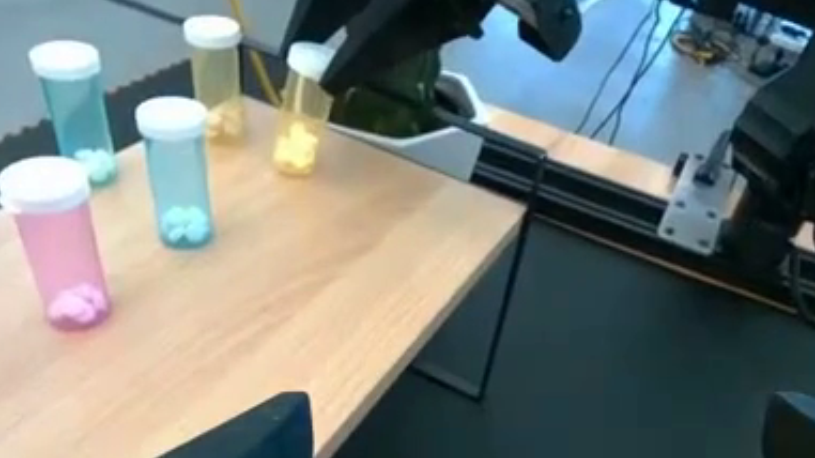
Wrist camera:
Which is true of the yellowish bottle at (306, 103) compared with the pink bottle at (41, 182): it is farther from the camera, or it is closer to the camera?
Farther.
Taking the pink bottle at (41, 182) as the fixed target, in which direction, right or left, must the yellowish bottle at (306, 103) travel within the frame?
Left.
The direction from the pink bottle at (41, 182) to the yellowish bottle at (306, 103) in the image: down or up?
Up.
